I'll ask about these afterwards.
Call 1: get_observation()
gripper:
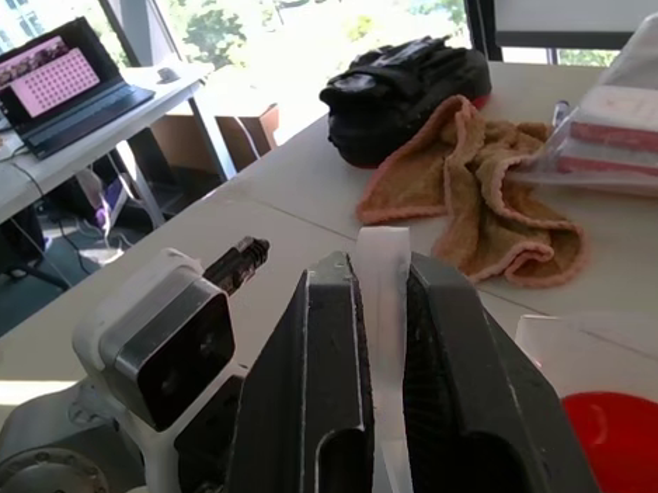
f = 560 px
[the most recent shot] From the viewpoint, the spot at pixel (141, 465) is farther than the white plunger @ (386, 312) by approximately 5.8 inches.
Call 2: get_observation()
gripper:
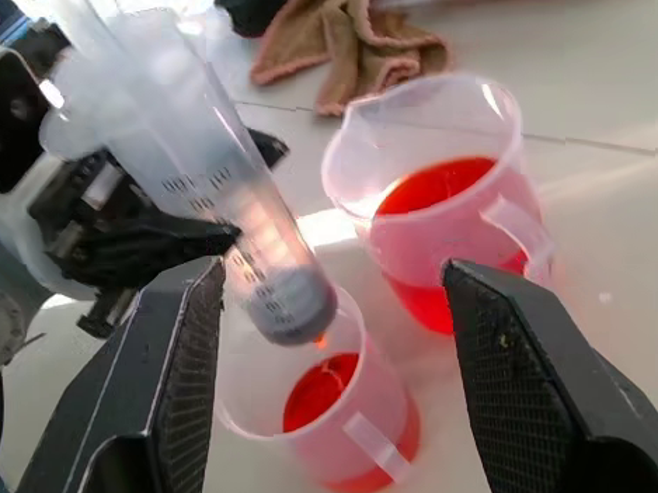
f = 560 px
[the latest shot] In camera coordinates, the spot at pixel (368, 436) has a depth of 9.3 inches.
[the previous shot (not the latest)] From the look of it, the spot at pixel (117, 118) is 51.4 inches from the camera.
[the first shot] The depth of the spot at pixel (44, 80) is 55.2 inches.
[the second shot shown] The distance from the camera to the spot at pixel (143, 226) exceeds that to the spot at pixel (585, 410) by 5.2 inches.
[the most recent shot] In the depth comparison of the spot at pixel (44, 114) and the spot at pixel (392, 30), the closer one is the spot at pixel (44, 114).
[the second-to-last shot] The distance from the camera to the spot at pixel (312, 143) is 30.8 inches.
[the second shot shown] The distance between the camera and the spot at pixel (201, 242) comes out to 7.4 inches.
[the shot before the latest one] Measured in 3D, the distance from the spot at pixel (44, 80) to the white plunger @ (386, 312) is 62.5 inches.
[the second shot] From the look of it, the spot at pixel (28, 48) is 8.0 inches from the camera.
